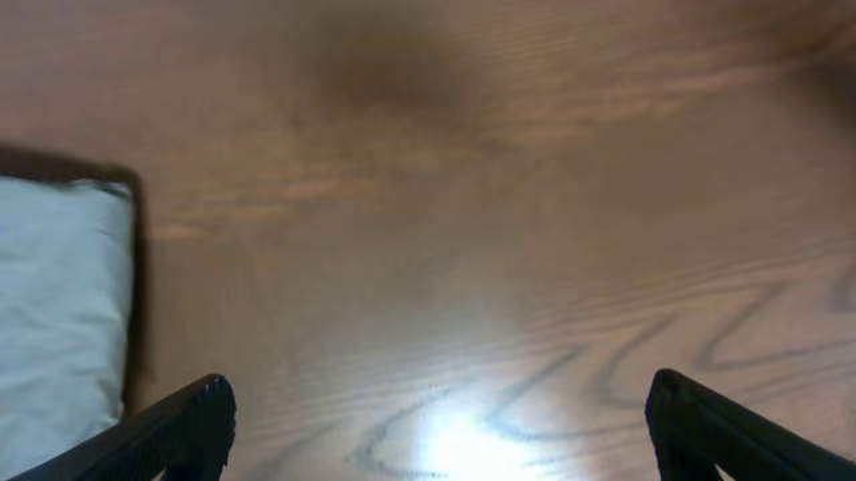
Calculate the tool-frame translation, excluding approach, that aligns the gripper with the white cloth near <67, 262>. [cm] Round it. left 25cm / down 7cm
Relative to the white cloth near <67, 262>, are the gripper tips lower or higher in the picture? lower
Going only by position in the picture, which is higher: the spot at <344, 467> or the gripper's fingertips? the gripper's fingertips
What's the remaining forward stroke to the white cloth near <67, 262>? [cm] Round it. 19cm
